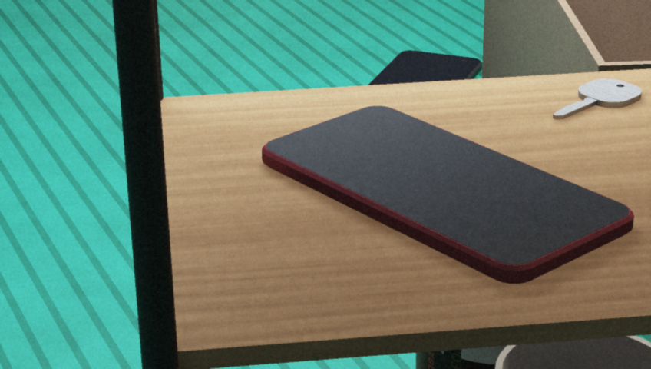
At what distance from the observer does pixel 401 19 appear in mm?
1426

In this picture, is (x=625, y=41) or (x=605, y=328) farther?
(x=625, y=41)

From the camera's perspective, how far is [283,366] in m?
0.88

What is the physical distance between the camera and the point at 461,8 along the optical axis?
1454mm

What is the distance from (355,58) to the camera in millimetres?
1334

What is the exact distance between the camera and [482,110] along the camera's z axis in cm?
72.5

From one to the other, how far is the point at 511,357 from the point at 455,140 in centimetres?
10.0

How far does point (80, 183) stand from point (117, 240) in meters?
0.10

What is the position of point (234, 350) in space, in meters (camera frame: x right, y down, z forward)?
(-0.033, 0.059, 0.532)

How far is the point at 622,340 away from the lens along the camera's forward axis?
673mm

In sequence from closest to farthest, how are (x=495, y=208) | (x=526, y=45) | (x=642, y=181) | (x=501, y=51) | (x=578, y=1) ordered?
1. (x=495, y=208)
2. (x=642, y=181)
3. (x=526, y=45)
4. (x=501, y=51)
5. (x=578, y=1)

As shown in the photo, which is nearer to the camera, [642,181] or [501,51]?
[642,181]

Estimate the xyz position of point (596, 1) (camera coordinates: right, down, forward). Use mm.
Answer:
(226, -153, 1240)

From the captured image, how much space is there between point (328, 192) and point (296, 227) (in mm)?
30

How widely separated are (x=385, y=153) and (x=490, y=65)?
574mm

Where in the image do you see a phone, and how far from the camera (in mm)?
(450, 192), 624 mm

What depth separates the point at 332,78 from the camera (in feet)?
4.23

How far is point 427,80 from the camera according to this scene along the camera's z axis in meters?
1.26
